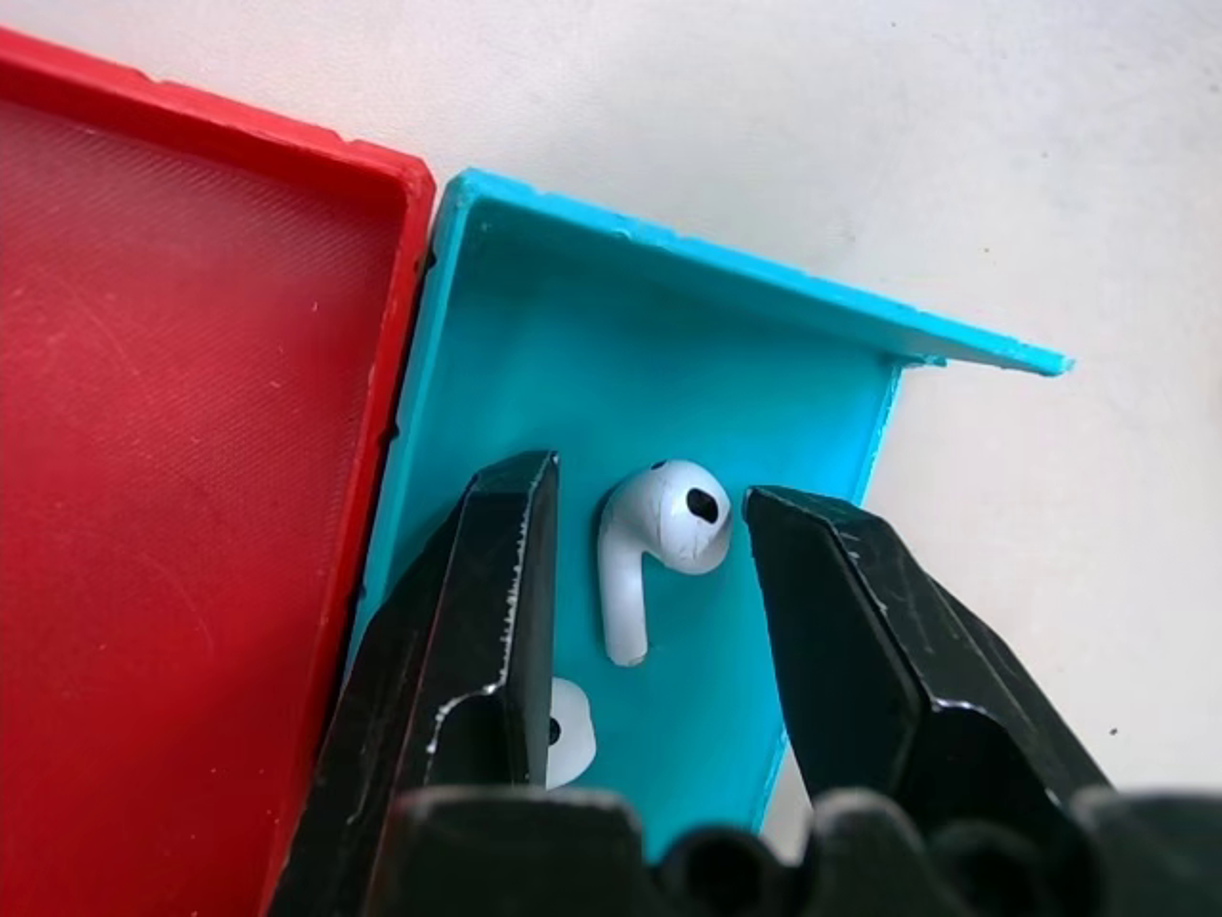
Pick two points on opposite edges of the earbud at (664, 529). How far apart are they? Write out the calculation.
Real span ≈ 2.4 cm
Endpoints: (601, 607), (710, 474)
Span in the image = √((710 - 601)² + (607 - 474)²) = 172 px
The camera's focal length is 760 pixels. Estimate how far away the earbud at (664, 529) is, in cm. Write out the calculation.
Distance = focal length × real span / span in the image = 760 × 2.4 / 172 = 10.6 cm
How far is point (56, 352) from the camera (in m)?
0.086
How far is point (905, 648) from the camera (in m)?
0.066
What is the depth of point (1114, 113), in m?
0.130
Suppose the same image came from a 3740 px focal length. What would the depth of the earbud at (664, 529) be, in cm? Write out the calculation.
Distance = focal length × real span / span in the image = 3740 × 2.4 / 172 = 52.2 cm
